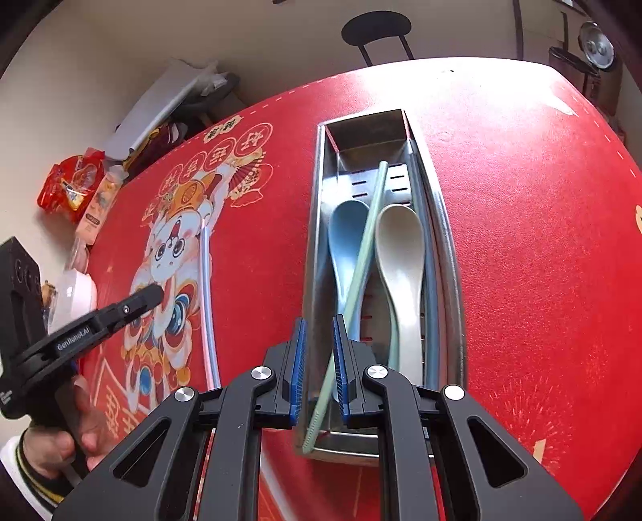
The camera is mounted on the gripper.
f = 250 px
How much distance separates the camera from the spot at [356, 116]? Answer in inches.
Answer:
8.3 inches
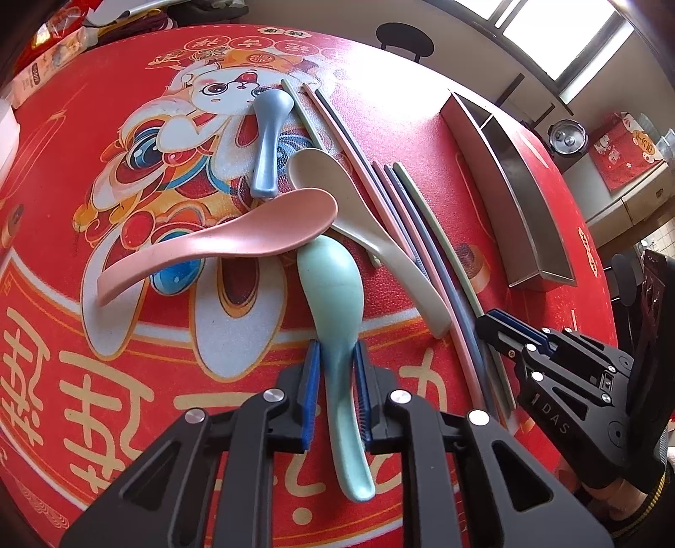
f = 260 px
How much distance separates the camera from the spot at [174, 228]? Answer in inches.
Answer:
5.2 inches
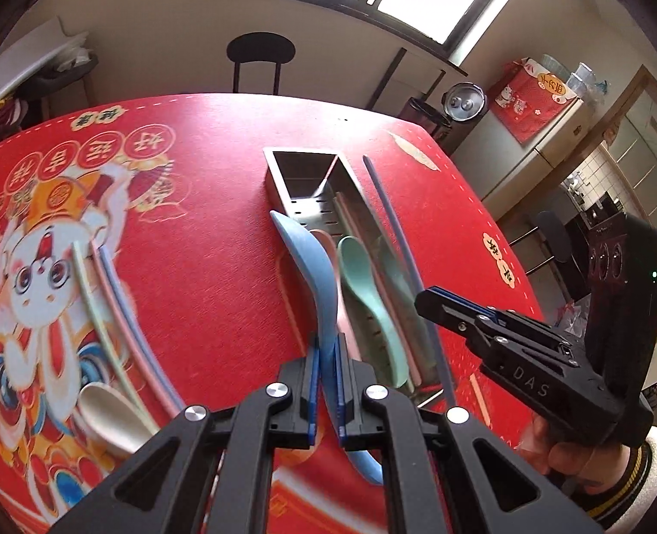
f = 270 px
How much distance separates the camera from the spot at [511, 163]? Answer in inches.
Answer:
50.8 inches
